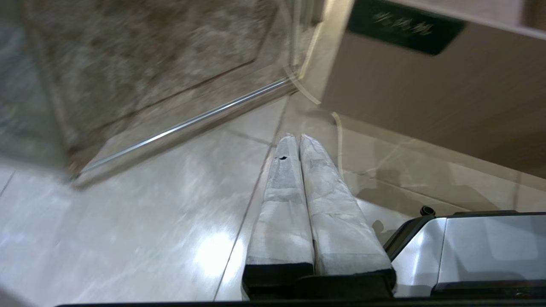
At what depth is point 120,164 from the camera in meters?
0.63

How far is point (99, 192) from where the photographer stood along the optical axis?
63.5cm

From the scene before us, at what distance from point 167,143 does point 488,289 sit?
648mm

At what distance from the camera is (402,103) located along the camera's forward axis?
38.1 cm

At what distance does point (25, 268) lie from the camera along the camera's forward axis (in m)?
0.60

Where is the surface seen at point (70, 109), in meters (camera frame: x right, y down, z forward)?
(-0.494, -0.114, 0.672)

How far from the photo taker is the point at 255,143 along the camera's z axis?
0.67m

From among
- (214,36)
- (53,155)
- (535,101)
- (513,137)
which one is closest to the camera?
(535,101)

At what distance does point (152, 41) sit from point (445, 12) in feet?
2.24

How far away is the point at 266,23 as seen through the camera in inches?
28.82

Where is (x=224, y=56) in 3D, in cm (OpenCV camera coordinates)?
(-12.2, -25.6, 70.4)

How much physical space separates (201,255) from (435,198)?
0.56m

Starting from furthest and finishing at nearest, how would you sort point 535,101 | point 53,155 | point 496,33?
point 53,155 > point 535,101 > point 496,33

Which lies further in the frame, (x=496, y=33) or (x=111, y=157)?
(x=111, y=157)

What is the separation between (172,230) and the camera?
618 millimetres

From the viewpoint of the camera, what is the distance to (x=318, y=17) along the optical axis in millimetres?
692

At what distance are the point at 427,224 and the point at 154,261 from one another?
0.54m

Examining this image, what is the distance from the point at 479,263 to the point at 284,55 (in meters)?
0.58

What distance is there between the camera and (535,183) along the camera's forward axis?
25.81 inches

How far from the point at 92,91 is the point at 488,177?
98.5cm

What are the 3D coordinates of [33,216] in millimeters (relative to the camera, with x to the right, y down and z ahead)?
(-540, 137, 622)

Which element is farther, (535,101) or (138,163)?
(138,163)

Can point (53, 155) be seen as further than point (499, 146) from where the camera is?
Yes
